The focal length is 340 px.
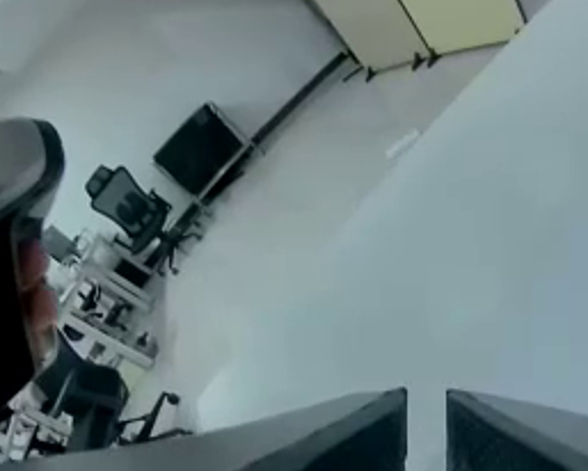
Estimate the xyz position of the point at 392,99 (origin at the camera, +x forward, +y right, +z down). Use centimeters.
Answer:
(256.7, 73.3, -109.9)

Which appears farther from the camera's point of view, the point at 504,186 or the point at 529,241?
the point at 504,186

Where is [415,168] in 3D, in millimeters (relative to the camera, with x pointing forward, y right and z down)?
(274, 99, -58)

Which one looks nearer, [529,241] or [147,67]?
[529,241]

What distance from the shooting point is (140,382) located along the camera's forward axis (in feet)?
9.615

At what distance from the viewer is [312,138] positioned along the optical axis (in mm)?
3213

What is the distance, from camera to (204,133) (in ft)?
12.350

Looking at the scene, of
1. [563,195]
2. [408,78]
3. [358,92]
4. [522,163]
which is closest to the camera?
[563,195]

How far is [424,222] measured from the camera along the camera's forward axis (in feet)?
0.750

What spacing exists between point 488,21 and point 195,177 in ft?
10.392

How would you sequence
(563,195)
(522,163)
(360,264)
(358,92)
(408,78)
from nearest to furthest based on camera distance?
1. (563,195)
2. (522,163)
3. (360,264)
4. (408,78)
5. (358,92)

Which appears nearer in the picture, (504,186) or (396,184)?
(504,186)

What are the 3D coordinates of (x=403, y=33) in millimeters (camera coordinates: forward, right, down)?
(2419, 777, -1636)

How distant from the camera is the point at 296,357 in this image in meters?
0.254

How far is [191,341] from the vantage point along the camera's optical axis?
2636mm

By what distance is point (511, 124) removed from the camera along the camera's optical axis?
0.217 m

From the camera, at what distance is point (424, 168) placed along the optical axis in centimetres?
26.4

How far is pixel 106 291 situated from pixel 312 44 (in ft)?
11.924

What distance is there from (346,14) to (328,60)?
1587 mm

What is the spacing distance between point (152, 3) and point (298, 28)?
1.726m

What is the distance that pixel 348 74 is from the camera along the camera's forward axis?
372.8cm

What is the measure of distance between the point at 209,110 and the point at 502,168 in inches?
150.49

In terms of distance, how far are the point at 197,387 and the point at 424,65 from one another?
2.952 meters
